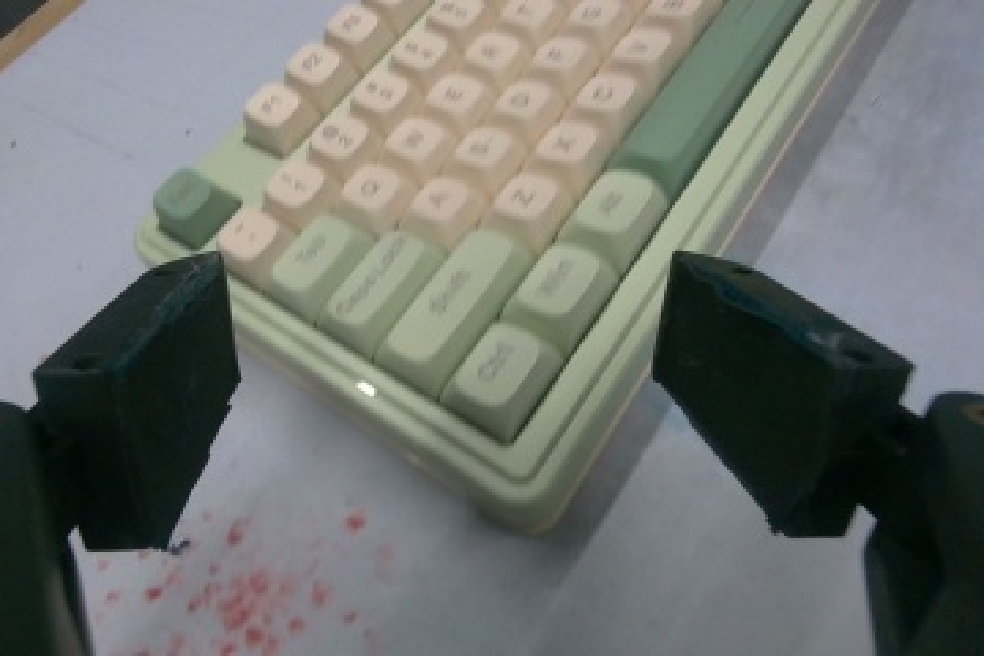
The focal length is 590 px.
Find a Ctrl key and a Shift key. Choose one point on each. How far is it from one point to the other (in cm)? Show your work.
Ctrl key: at (507, 375), depth ≈ 12.0 cm
Shift key: at (449, 315), depth ≈ 13.0 cm
Difference across the image ≈ 1.7 cm
Depth difference = 13.0 − 12.0 = 1.0 cm
Total distance = √(difference across the image² + depth difference²) = √(1.7² + 1.0²) = 2.0 cm
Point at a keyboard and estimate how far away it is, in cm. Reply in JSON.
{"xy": [457, 187], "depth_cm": 14.8}
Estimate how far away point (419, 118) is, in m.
0.162
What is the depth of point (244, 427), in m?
0.165
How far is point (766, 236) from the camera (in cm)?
15.1
